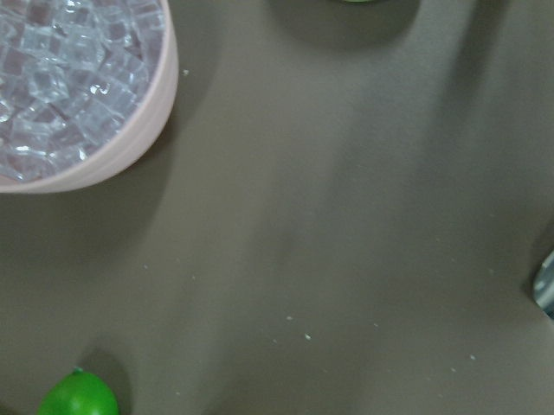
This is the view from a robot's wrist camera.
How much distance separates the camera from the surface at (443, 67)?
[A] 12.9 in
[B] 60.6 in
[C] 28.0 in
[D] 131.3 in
A
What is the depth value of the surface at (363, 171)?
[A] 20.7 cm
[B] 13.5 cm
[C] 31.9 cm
C
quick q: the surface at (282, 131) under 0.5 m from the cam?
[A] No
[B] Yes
B
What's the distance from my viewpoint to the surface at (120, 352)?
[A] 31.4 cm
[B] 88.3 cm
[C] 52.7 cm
A
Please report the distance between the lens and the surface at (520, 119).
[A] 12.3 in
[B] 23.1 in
A
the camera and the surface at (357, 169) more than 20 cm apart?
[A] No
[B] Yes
B
